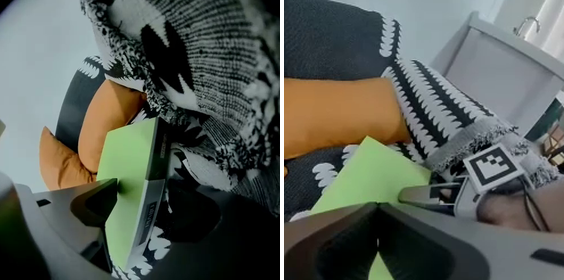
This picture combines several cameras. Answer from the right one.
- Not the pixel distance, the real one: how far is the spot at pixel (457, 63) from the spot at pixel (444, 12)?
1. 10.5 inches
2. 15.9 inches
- 1. 10.5 inches
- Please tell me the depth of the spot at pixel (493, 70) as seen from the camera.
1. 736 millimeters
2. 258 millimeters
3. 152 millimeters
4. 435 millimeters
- 1. 736 millimeters
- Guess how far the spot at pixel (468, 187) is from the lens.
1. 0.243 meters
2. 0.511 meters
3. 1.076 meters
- 1. 0.243 meters
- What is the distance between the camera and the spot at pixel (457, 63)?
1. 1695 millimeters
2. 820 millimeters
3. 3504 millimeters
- 2. 820 millimeters
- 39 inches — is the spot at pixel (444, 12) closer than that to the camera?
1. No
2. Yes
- 2. Yes
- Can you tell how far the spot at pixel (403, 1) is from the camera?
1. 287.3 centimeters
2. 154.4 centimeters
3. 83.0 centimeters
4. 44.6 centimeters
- 4. 44.6 centimeters
